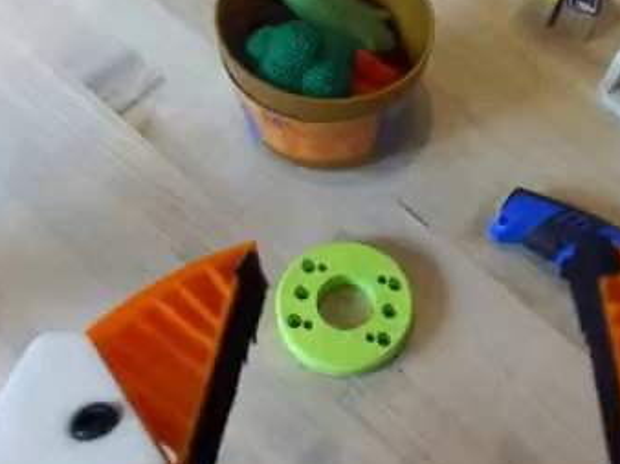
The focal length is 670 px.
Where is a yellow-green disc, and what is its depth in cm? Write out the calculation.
Location: (340, 353)
Opposite edges: (277, 309), (411, 309)
Apparent size = 411 − 277 = 134 px
True size ≈ 8.5 cm
Distance from the camera = focal length × true size ÷ apparent size = 670 × 8.5 ÷ 134 = 42.5 cm
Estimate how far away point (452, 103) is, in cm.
53.4
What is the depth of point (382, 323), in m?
0.43
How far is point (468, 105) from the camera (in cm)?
53.5
